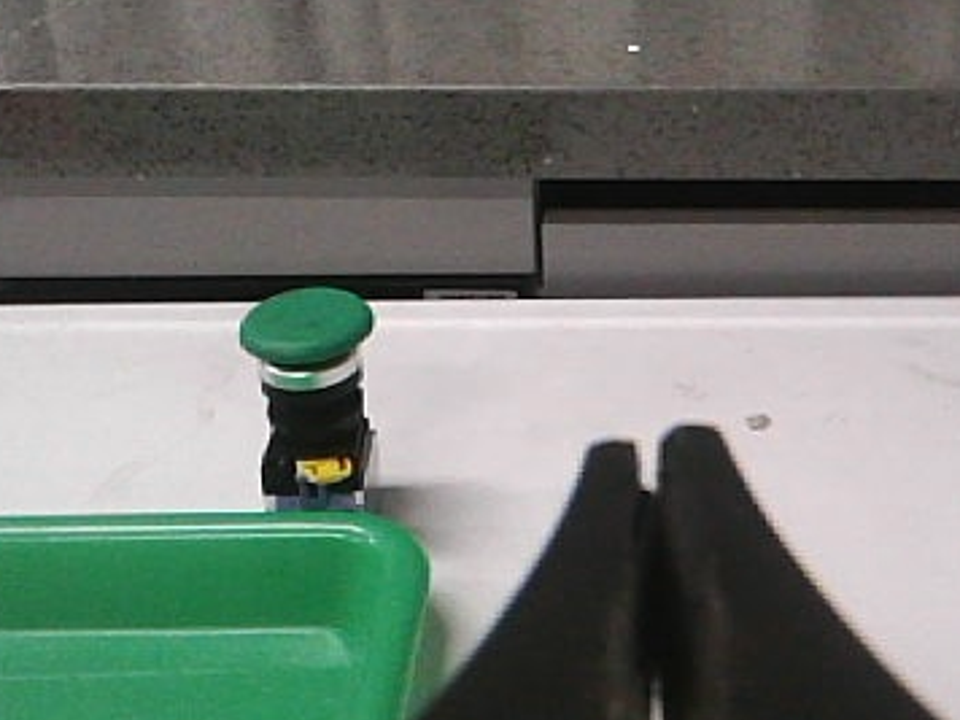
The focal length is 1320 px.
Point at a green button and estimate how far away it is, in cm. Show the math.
Position in the image: (311, 324)
Opposite edges: (241, 326), (370, 326)
Span in the image = 370 - 241 = 129 px
Actual span ≈ 3.8 cm
Distance = focal length * actual span / span in the image = 1320 * 3.8 / 129 = 38.9 cm
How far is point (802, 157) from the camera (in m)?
0.536
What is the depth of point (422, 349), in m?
0.531
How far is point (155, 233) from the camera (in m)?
0.559
